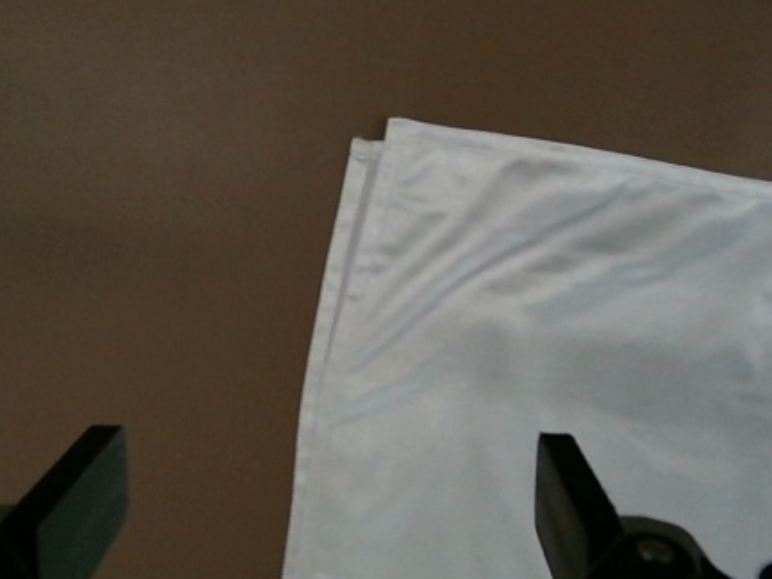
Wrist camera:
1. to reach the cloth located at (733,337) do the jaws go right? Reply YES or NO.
YES
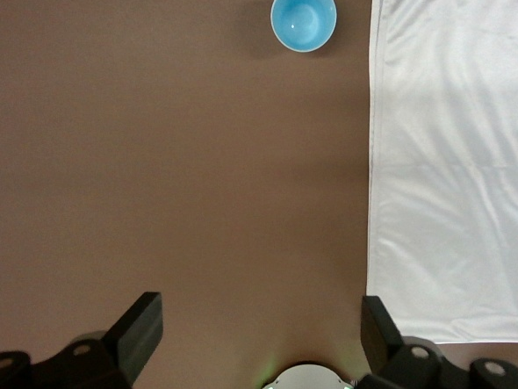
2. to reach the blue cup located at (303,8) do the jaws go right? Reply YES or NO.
YES
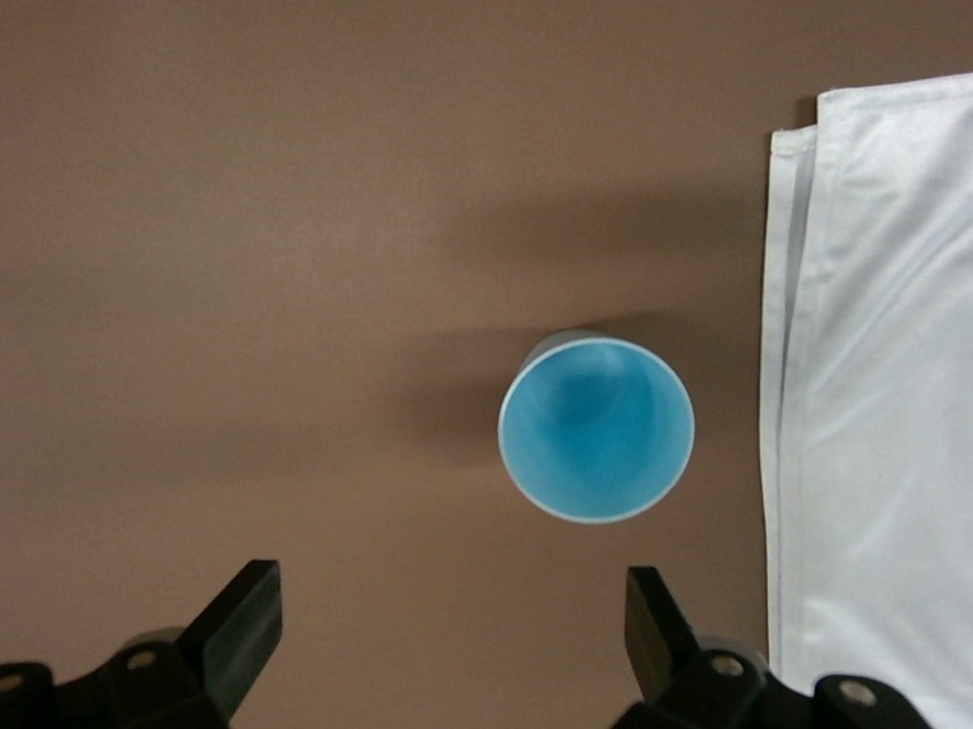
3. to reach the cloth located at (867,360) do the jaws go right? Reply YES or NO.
YES
